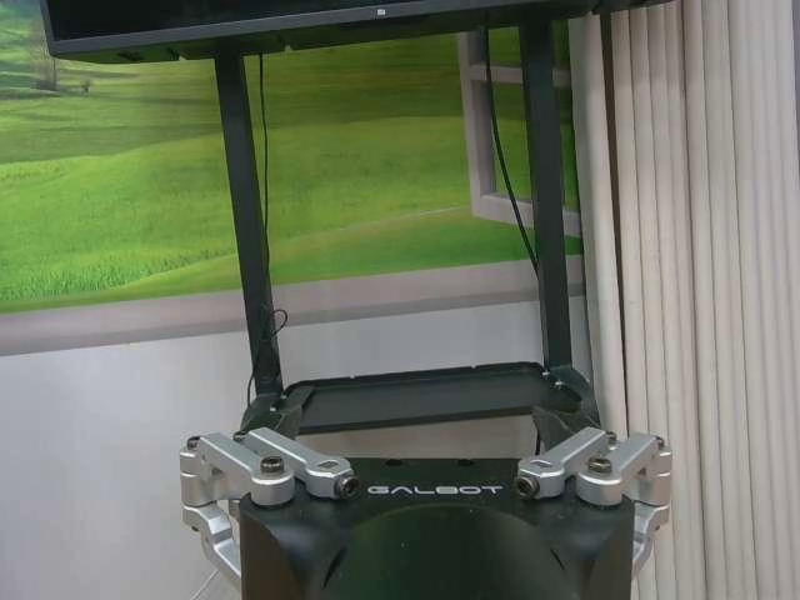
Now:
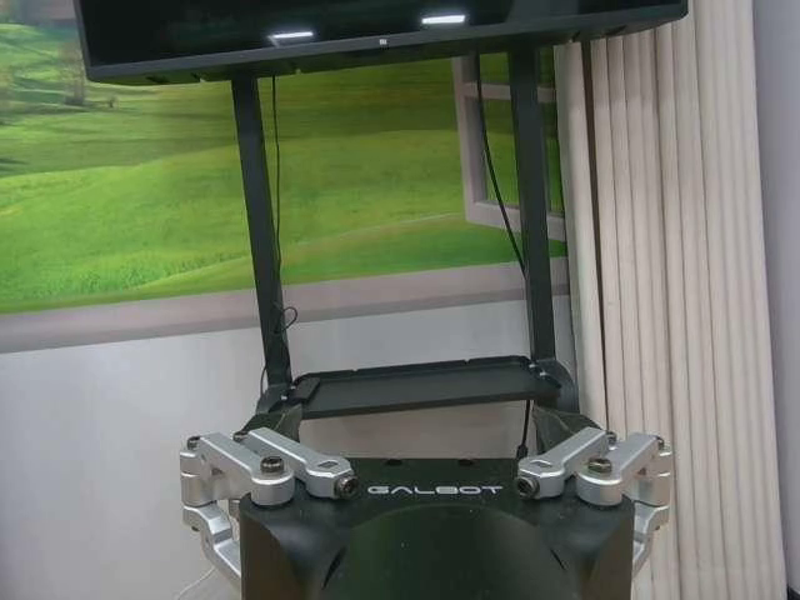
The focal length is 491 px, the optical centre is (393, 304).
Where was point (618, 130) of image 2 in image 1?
[641, 114]
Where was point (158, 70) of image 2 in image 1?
[130, 45]
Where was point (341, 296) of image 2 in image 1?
[337, 297]
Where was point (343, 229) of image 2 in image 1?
[338, 224]
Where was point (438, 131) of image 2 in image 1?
[442, 118]
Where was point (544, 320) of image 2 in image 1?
[559, 324]
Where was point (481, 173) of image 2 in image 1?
[489, 163]
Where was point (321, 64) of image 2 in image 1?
[313, 39]
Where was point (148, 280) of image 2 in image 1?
[127, 280]
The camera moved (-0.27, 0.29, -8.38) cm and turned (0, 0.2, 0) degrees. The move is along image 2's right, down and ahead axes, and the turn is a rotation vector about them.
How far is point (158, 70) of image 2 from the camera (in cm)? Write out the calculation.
Match in image 1: (130, 45)
Lens distortion: small
Corrected for the turn = (130, 45) rotated by (0, -0.2, 0) degrees = (128, 45)
Parallax in x = 128 - 158 = -30 px
Pixels from centre = 128 - 393 = -265 px
Depth = (focal length * move right - pixels from centre * move ahead) / parallax = (491 * (-0.27) - (-265) * (-8.38)) / (-30) = (-132.57 - 2220.7) / (-30) = -2353.27 / (-30) = 78.4 cm
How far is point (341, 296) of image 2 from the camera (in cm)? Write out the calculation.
Match in image 1: (337, 297)
Lens distortion: small
Corrected for the turn = (337, 297) rotated by (0, -0.2, 0) degrees = (335, 297)
Parallax in x = 335 - 341 = -6 px, too small to triangulate
Depth ~ 106.0 cm
